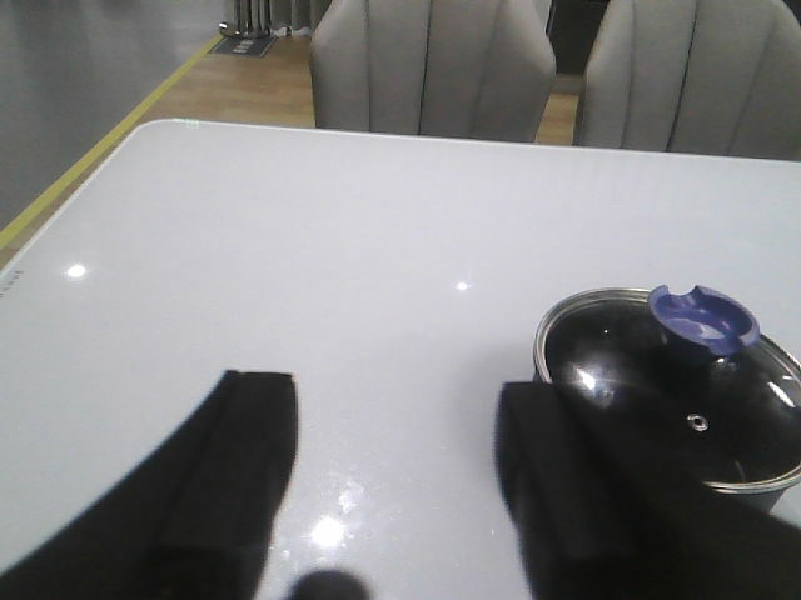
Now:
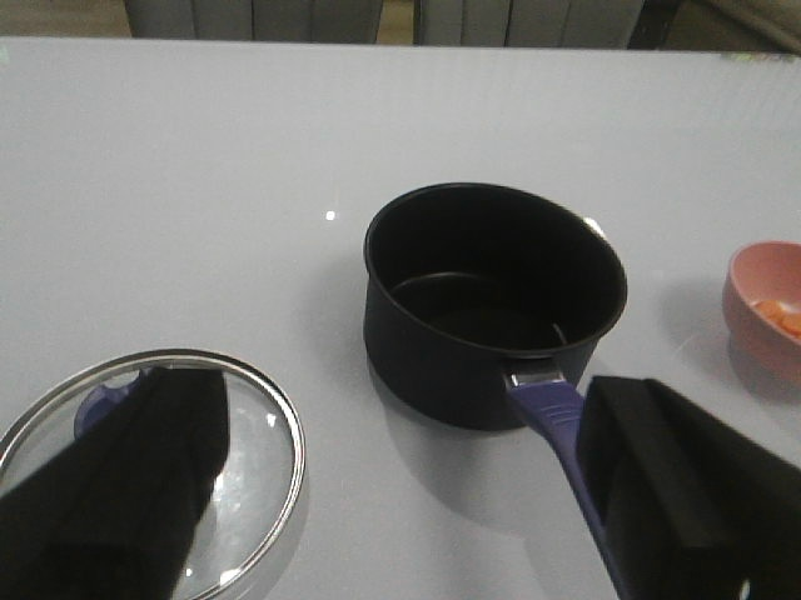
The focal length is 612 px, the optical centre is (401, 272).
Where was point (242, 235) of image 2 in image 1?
[406, 316]
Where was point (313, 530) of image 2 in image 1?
out of view
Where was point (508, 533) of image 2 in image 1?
out of view
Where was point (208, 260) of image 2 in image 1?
[375, 337]
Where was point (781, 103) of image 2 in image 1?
out of view
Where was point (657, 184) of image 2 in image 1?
out of view
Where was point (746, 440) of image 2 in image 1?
on the gripper
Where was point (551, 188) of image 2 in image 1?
hidden
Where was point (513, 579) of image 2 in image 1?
out of view
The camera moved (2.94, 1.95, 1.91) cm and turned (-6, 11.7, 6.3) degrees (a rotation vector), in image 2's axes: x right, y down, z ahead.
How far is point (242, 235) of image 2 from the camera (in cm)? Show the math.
Same point in image 1: (406, 316)
Lens distortion: small
Without the rotation = (406, 316) rotated by (6, -11.7, -6.3) degrees = (281, 258)
Parallax in x = 281 − 242 = 39 px
Pixels from centre = 281 − 401 = -120 px
Depth = (focal length × move right − pixels from centre × move ahead) / parallax = (612 × 2.94 − (-120) × 1.91) / 39 = (1799.28 − (-229.2)) / 39 = 2028.48 / 39 = 52.0 cm
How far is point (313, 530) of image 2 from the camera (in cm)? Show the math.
Same point in image 1: out of view, so can't triangulate
Depth ≈ 34.0 cm
